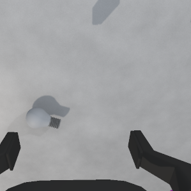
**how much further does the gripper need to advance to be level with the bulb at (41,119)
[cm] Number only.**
7.7

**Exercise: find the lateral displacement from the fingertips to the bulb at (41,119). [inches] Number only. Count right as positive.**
-1.6

